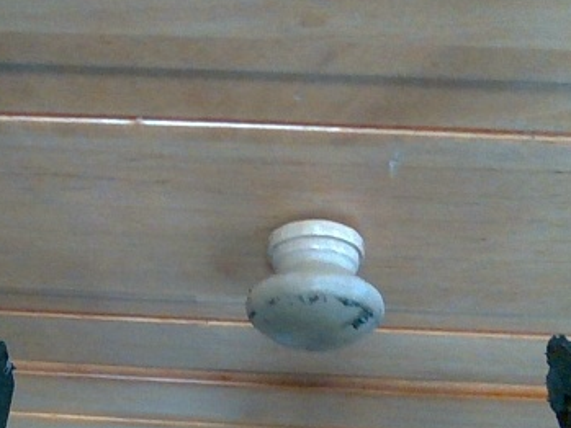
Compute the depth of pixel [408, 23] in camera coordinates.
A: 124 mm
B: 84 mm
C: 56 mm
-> B
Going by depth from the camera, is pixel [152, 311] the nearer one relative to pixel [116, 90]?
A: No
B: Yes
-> A
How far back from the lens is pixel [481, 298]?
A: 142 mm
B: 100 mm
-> A
